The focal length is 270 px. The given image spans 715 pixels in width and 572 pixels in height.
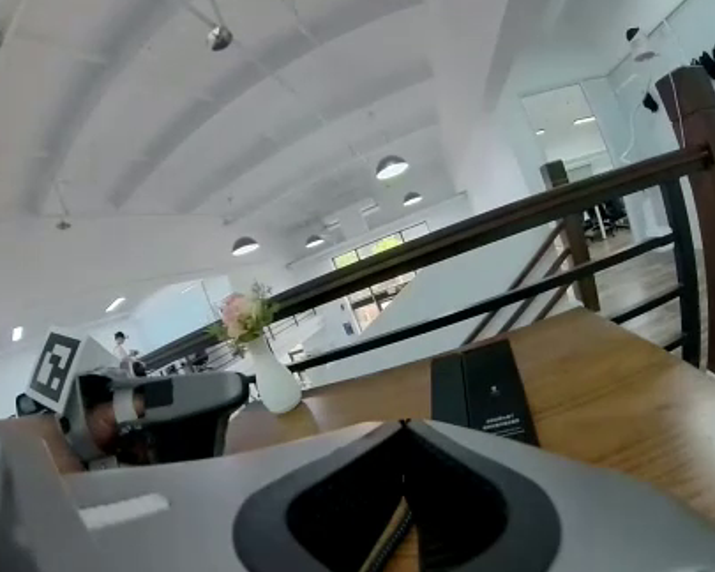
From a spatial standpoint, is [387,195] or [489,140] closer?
[489,140]

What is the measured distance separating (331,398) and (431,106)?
5545 millimetres

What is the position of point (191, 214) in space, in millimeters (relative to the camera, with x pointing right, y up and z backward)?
(-3779, 1594, -5674)

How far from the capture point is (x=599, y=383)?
30.0 cm

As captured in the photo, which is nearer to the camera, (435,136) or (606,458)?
(606,458)

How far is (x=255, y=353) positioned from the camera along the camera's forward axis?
2.523 feet

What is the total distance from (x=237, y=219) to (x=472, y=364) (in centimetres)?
697.9

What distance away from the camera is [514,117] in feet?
8.91

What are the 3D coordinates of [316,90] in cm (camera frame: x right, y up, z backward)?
(-72.5, 300.3, -368.1)

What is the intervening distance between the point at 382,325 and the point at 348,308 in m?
4.24

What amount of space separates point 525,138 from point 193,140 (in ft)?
16.10

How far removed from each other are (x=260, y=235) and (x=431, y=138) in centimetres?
473.1

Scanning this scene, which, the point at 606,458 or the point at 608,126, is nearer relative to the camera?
the point at 606,458

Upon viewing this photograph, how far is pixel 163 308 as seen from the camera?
19.002 ft

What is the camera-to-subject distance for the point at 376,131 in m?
4.93

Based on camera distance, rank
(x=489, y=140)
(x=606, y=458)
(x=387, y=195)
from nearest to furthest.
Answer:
(x=606, y=458) < (x=489, y=140) < (x=387, y=195)

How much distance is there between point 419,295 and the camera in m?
2.35

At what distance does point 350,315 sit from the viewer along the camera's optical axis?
6565 millimetres

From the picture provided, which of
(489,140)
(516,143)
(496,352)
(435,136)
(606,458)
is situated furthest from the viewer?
(435,136)

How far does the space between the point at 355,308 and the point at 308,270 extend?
1632mm

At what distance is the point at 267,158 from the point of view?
16.080ft

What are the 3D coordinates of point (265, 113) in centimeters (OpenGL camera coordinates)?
(-153.5, 270.6, -385.1)

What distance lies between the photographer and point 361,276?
31.01 inches
